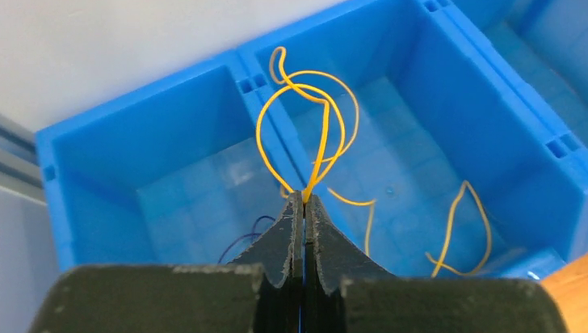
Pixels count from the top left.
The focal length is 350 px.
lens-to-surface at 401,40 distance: 30.5 cm
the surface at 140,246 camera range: 29.9 cm
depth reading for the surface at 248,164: 34.3 cm
